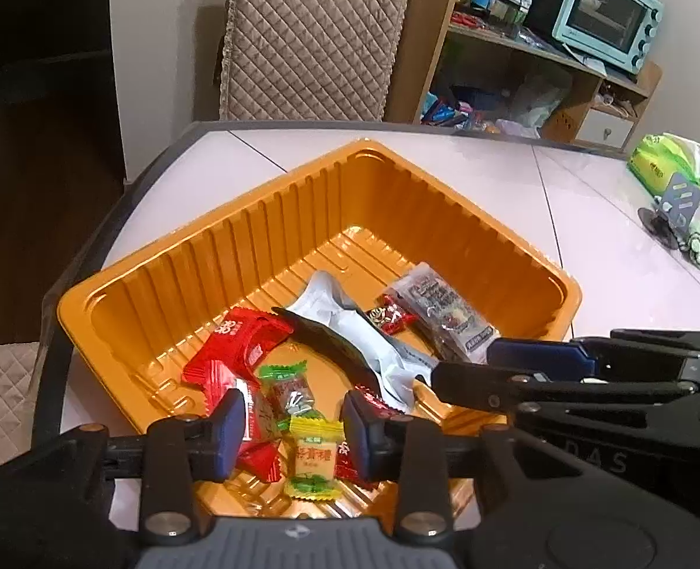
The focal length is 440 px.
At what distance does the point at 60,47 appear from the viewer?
1963 millimetres

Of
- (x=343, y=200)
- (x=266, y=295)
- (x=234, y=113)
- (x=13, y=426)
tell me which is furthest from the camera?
(x=234, y=113)

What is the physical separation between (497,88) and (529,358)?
4.822 feet

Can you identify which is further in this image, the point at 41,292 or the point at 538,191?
the point at 41,292

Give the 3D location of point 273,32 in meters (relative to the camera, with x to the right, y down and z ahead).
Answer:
(-0.161, -0.587, 0.884)

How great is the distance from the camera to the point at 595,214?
51.8 cm

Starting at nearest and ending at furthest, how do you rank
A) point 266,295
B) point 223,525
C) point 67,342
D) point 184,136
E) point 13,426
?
point 223,525, point 67,342, point 266,295, point 184,136, point 13,426

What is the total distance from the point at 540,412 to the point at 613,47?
1469 mm

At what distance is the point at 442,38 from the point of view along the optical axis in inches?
33.33

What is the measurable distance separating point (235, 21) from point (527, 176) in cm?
72.9

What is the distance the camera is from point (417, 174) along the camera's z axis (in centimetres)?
33.4

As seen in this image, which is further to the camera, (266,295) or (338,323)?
(266,295)

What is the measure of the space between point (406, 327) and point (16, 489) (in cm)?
27.7

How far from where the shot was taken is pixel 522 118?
1.268 metres

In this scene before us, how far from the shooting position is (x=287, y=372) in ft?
0.837

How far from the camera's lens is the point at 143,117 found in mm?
1193

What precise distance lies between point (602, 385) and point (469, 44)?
4.765 feet

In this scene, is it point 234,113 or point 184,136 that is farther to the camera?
point 234,113

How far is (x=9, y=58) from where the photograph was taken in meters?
1.890

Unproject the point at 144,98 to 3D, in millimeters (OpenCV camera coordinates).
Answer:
(-614, -580, 1145)

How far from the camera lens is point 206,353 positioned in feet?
0.796

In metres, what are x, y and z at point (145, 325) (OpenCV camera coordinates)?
(-0.120, 0.024, 0.238)

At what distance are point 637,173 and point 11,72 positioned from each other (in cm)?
310.9
